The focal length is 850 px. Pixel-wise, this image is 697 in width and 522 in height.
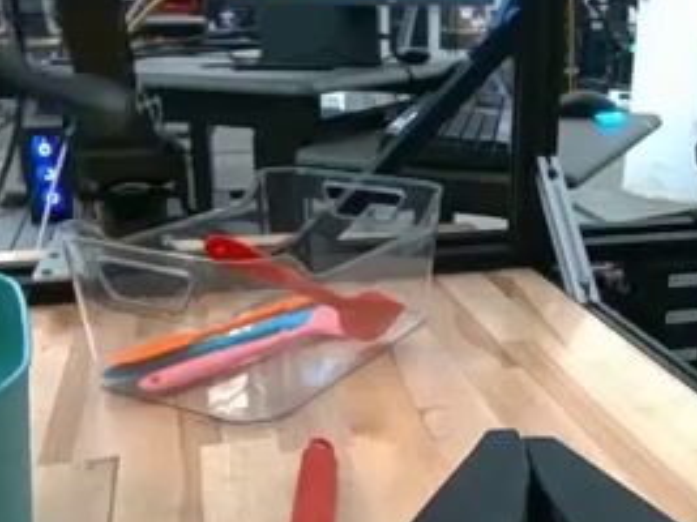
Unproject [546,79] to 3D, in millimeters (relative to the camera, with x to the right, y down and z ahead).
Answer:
(183, -166, 773)

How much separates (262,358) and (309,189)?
0.937ft

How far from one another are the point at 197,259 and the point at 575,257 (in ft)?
1.23

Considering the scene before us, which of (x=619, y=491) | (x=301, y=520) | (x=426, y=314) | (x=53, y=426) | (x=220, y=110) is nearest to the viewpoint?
(x=619, y=491)

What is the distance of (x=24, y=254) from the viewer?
0.77 meters

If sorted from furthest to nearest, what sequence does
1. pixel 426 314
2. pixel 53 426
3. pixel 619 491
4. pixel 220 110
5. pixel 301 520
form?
pixel 220 110
pixel 426 314
pixel 53 426
pixel 301 520
pixel 619 491

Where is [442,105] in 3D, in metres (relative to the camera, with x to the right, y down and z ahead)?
(0.090, -0.145, 0.802)

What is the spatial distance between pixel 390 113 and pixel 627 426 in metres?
0.77

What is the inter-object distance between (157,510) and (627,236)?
21.83 inches

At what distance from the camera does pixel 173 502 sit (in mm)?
430

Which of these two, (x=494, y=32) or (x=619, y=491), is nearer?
(x=619, y=491)

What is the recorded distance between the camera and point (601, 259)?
2.644 feet

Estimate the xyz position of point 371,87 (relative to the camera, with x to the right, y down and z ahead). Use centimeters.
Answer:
(3.5, -23.3, 116.7)

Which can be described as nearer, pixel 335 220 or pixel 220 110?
pixel 335 220

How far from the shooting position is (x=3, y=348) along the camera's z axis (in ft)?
1.13

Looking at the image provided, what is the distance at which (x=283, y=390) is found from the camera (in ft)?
1.73

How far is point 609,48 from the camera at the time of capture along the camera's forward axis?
14.181ft

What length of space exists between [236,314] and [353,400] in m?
0.09

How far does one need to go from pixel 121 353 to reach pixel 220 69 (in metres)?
0.69

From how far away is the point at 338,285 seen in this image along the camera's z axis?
57.7 cm

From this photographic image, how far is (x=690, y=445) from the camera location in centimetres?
46.5

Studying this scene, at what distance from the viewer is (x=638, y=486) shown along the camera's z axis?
426mm
